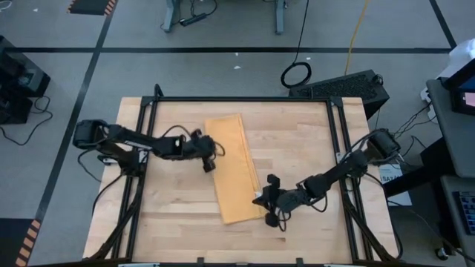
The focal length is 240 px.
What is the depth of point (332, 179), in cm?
72.8
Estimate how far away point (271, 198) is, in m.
0.796
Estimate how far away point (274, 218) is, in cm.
82.3
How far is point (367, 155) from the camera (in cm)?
76.5
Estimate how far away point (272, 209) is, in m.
0.846
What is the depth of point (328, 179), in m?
0.739
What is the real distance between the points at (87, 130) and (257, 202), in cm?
61.4
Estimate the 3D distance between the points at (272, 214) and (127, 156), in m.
0.573
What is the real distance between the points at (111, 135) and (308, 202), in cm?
63.6
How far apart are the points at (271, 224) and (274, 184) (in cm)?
14.8
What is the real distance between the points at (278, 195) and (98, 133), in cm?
61.6
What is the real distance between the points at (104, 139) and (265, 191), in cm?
53.2
